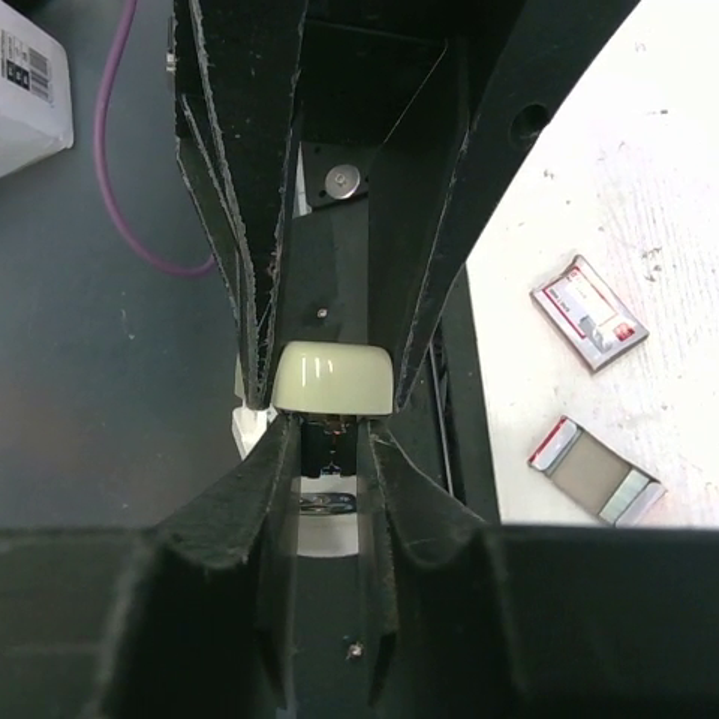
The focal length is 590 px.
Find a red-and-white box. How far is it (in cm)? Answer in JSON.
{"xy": [589, 310], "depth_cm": 37.0}
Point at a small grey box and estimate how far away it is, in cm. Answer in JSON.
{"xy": [593, 469], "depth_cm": 36.0}
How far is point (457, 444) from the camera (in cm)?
40.4
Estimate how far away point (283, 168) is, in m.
0.118
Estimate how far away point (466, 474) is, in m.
0.397
